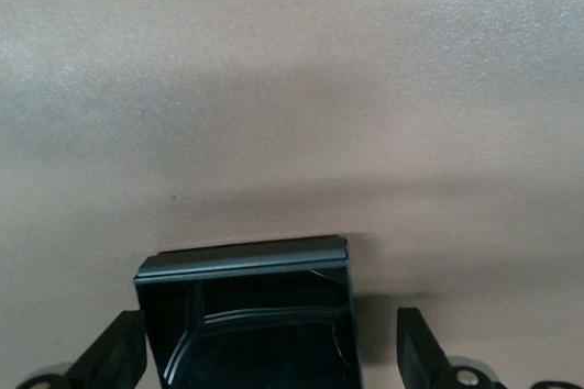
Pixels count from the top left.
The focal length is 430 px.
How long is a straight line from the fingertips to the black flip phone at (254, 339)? 25 mm
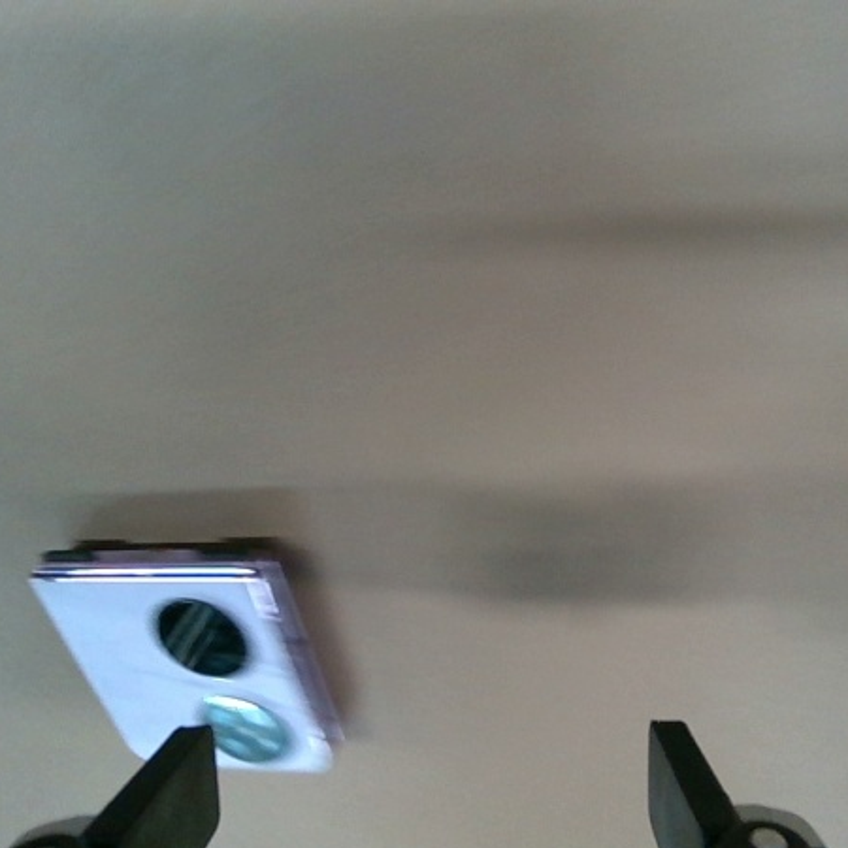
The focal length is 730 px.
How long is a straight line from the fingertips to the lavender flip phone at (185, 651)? 101 mm
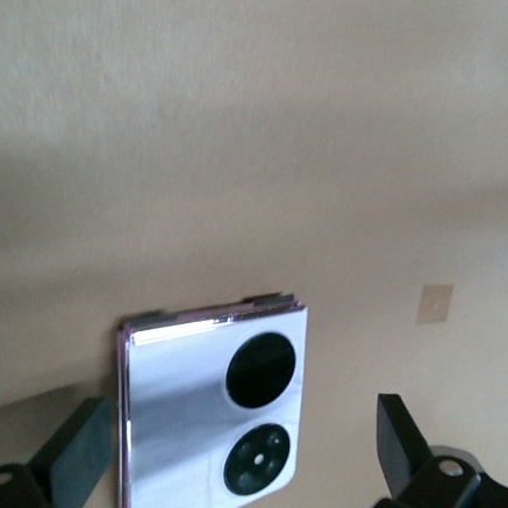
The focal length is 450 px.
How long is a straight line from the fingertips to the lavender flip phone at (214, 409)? 17 mm
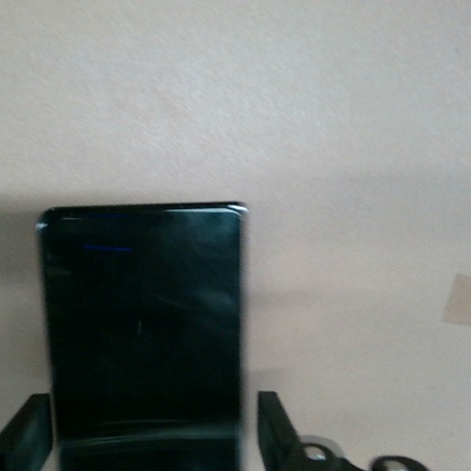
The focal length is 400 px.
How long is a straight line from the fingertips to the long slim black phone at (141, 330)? 43 mm
